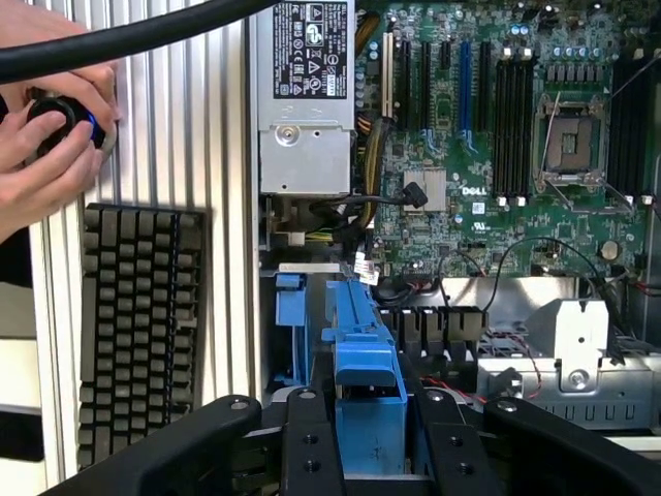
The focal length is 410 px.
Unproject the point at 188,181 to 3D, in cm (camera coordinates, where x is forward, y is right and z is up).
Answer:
(45.0, -15.7, 7.9)

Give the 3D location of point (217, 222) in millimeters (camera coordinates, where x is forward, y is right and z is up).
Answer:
(453, -126, 33)

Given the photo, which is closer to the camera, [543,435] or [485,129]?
[543,435]

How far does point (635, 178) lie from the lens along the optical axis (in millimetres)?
434

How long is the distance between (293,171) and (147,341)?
0.269m

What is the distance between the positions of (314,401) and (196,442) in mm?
31

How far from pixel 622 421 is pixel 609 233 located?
0.640ft

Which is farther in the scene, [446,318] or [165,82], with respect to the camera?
[165,82]

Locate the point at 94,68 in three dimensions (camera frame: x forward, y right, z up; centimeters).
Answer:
(38.7, -22.7, 17.7)

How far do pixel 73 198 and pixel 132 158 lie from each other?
7.7cm

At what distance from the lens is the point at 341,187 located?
0.937 feet

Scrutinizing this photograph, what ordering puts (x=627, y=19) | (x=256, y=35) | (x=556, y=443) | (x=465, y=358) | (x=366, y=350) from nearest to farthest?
(x=556, y=443)
(x=366, y=350)
(x=256, y=35)
(x=465, y=358)
(x=627, y=19)

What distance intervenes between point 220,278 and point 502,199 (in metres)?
0.315

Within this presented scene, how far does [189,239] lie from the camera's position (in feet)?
1.412

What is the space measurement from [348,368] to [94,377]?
425mm

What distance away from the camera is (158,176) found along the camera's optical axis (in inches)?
17.65

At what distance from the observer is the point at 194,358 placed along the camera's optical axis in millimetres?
451

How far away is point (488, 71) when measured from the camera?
0.417m

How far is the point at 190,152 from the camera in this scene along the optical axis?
447mm

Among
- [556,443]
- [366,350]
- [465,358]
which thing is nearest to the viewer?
[556,443]

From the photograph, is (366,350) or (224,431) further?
(366,350)

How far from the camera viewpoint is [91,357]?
1.419 feet

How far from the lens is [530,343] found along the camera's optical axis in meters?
0.407
